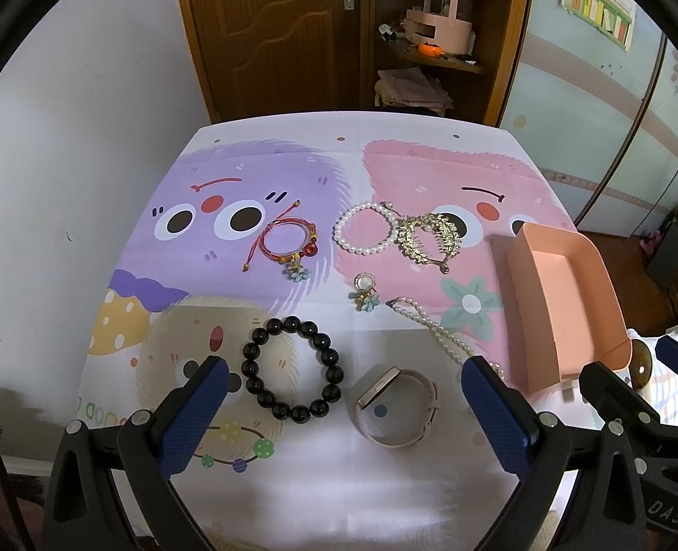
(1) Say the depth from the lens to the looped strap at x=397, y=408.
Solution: 8.1 in
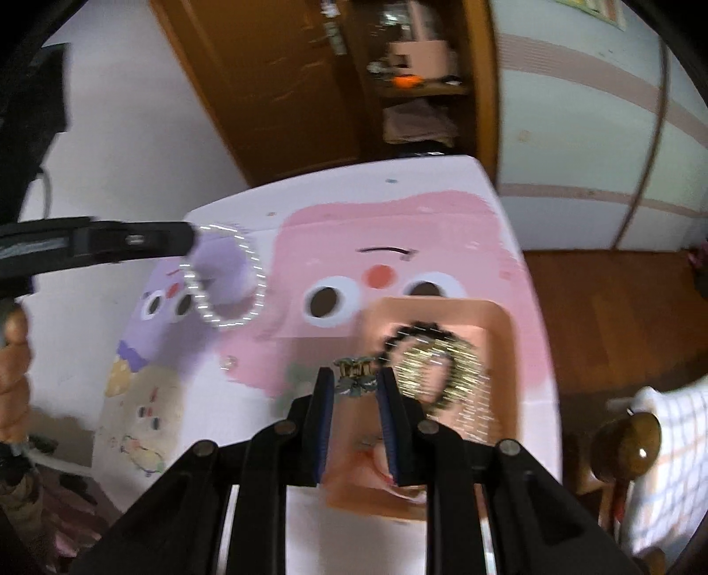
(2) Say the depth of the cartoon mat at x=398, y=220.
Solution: 13.9 in
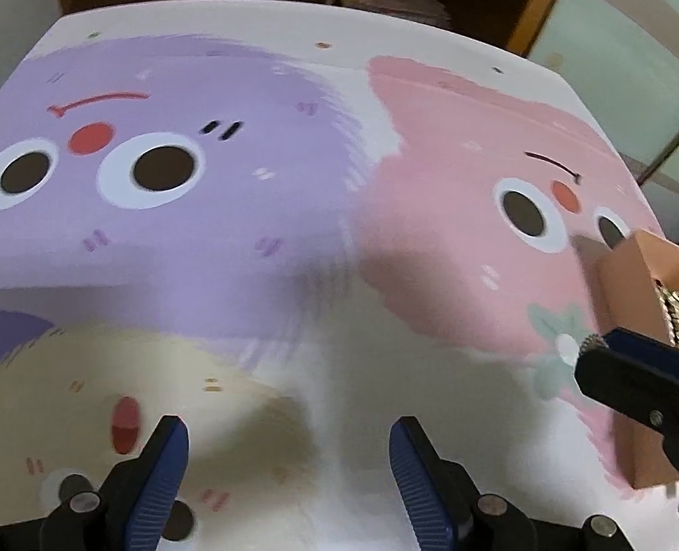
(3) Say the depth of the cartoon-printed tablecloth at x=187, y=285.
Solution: 7.3 in
